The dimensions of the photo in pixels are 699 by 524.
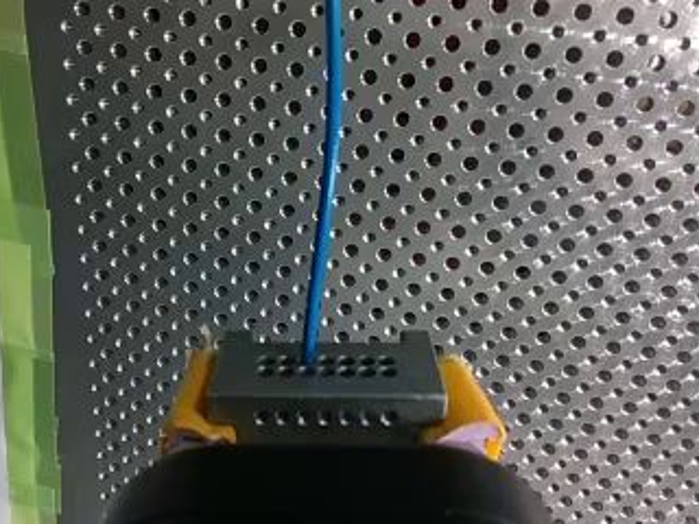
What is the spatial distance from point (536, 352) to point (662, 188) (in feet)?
0.383

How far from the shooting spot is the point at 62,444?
0.483 meters

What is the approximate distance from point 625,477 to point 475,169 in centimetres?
23.0

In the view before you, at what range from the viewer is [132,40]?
361mm

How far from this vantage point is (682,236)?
1.209 feet

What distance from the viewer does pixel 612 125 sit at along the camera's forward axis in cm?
35.0

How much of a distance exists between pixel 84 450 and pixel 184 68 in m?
0.297

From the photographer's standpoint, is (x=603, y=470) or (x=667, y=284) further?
(x=603, y=470)

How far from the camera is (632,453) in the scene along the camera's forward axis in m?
0.427

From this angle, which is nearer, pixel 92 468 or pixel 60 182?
pixel 60 182

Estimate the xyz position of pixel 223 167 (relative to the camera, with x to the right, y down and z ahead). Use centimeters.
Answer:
(-7.4, -5.6, 38.6)

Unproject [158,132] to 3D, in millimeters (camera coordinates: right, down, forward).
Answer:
(-112, -76, 382)

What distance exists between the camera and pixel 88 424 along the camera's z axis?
472 millimetres

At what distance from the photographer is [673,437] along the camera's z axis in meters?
0.418

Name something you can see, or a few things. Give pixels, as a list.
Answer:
- dark rectangular connector (326, 378)

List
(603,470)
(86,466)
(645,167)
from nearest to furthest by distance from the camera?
(645,167) → (603,470) → (86,466)

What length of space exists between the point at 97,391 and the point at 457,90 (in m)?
0.318

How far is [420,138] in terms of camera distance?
36.8cm
